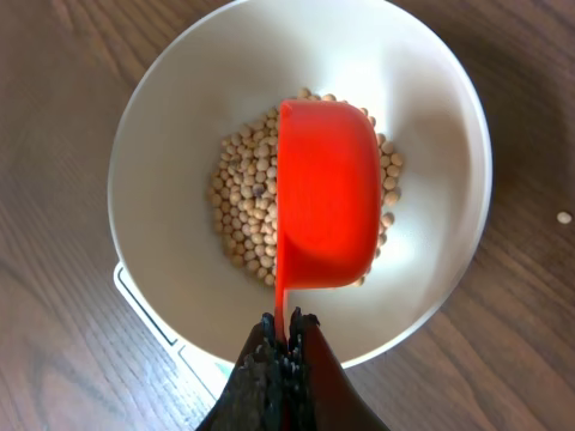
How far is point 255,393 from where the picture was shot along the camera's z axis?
6.7 cm

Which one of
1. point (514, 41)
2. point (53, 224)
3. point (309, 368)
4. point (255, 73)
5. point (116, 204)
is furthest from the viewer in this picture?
point (53, 224)

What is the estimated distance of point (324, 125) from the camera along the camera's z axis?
10.1 cm

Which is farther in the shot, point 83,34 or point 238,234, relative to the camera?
point 83,34

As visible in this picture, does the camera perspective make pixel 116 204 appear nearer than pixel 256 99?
Yes

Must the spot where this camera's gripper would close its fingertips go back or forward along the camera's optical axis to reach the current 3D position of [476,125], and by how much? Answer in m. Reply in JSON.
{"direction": "forward", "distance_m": 0.049}

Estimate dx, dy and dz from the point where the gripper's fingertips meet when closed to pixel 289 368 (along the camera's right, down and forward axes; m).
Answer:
(0.004, -0.004, -0.019)

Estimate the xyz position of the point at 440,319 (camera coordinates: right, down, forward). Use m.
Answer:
(0.091, 0.062, 0.235)

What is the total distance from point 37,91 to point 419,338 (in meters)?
0.374

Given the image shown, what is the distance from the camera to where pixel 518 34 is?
0.790 ft

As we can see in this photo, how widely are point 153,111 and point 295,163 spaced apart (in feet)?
0.414

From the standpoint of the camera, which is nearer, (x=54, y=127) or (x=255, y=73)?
(x=255, y=73)

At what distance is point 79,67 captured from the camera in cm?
33.2

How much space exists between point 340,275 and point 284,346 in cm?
2.4

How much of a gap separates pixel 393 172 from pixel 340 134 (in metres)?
0.115

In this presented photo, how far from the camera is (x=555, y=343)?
21.9 cm

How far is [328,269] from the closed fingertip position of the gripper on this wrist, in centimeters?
2.5

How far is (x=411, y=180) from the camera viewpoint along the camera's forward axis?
0.205 metres

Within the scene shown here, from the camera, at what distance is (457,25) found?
251mm

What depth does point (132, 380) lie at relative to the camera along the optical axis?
11.24 inches

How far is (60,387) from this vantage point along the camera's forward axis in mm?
302

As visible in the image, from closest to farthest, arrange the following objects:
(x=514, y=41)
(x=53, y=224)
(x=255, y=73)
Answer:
1. (x=255, y=73)
2. (x=514, y=41)
3. (x=53, y=224)

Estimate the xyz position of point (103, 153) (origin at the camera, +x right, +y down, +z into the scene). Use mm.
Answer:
(-152, -51, 315)

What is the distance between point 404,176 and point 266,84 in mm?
93

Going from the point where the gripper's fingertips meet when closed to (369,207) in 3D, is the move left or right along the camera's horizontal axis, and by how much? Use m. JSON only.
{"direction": "right", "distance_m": 0.024}

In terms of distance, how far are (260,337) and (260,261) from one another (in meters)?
0.132

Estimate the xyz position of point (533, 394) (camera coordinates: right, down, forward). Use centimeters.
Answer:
(13.6, 9.9, 21.9)
